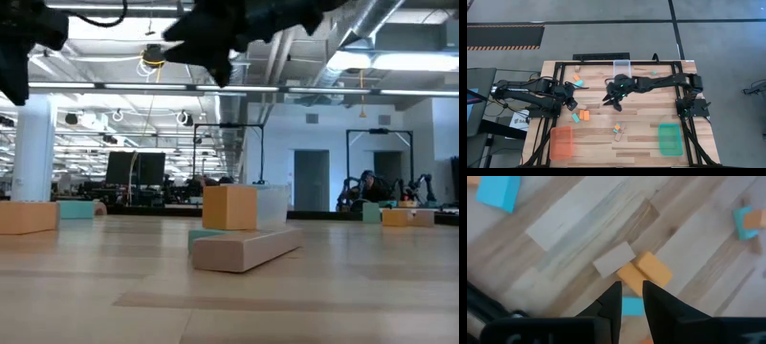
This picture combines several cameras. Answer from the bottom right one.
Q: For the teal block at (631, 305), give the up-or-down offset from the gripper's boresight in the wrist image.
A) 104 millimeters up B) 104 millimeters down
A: B) 104 millimeters down
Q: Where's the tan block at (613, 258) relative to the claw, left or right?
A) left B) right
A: A) left
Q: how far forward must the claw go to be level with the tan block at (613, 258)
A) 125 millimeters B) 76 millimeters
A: A) 125 millimeters
